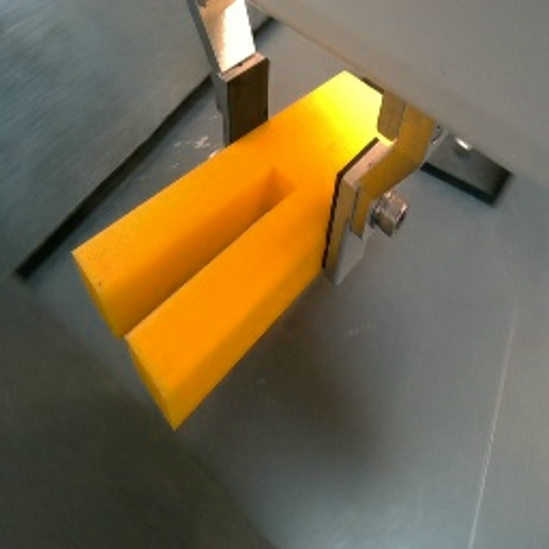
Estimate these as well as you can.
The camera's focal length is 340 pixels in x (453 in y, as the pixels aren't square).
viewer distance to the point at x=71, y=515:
10.4 cm
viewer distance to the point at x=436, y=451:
15.8 cm
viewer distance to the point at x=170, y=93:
25.3 cm
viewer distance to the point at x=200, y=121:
26.5 cm
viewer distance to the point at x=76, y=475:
11.5 cm
